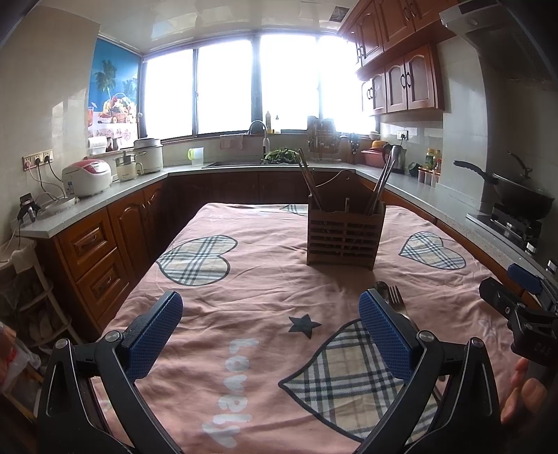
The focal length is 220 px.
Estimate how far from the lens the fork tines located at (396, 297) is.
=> ~30.6 cm.
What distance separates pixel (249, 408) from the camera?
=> ~16.4 cm.
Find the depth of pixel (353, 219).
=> ~37.4 cm.
